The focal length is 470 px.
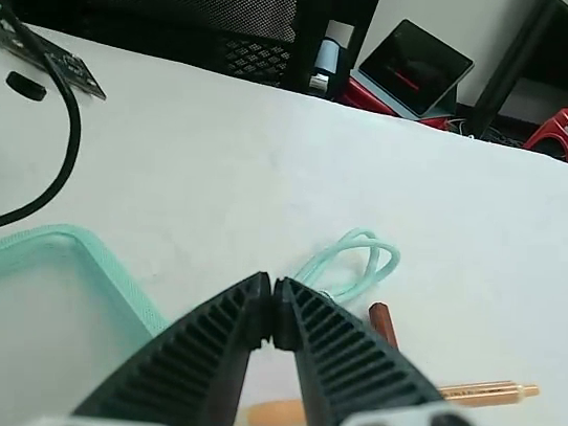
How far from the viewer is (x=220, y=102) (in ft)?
1.334

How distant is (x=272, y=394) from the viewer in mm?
228

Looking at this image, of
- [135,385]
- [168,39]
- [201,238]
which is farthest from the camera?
[168,39]

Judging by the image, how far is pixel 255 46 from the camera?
720mm

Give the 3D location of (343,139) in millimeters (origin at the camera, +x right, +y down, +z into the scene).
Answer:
(53, -65, 417)

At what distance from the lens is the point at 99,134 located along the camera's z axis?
333mm

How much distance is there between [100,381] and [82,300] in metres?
0.044

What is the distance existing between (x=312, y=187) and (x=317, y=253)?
0.068m

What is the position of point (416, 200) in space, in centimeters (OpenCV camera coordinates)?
(10.8, -1.0, 37.9)

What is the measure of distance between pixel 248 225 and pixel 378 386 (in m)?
0.224

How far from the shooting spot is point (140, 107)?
37.0 centimetres

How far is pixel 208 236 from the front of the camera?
0.290m

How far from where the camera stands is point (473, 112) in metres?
1.681

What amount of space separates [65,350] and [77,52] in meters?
0.280

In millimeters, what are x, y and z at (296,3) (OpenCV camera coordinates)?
(18, -303, 686)

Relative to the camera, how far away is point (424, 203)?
14.90 inches

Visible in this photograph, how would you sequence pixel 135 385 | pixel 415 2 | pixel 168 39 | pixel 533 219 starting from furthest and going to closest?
pixel 415 2 > pixel 168 39 > pixel 533 219 > pixel 135 385

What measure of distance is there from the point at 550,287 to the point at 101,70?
0.389 m

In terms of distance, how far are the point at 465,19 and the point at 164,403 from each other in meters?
1.757

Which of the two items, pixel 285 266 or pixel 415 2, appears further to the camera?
pixel 415 2

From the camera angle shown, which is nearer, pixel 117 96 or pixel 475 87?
pixel 117 96

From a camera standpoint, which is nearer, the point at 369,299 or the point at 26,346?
the point at 26,346

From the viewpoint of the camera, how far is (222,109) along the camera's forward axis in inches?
15.69
